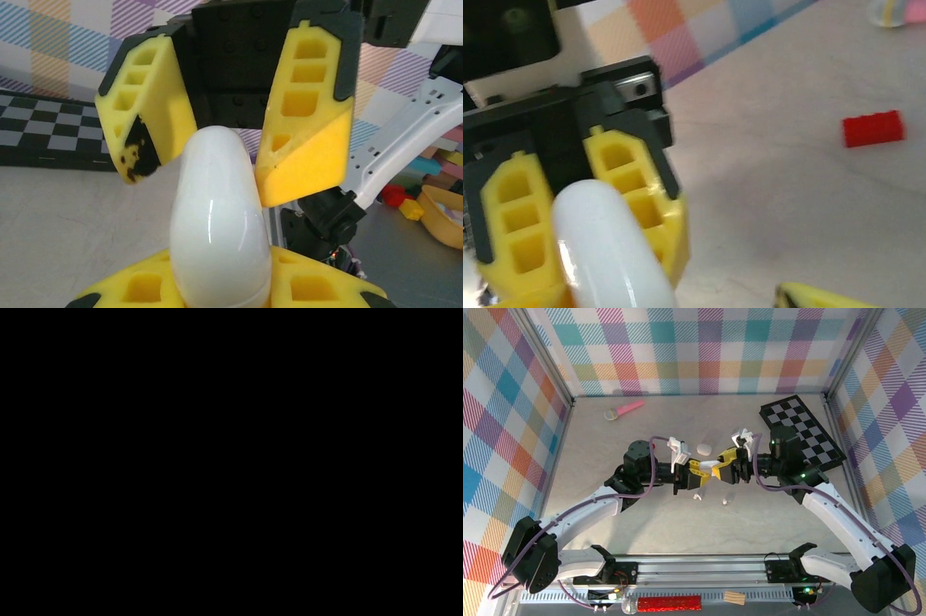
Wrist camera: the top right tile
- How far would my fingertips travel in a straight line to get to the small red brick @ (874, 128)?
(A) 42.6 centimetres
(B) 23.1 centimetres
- A
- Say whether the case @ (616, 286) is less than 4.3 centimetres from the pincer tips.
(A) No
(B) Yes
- B
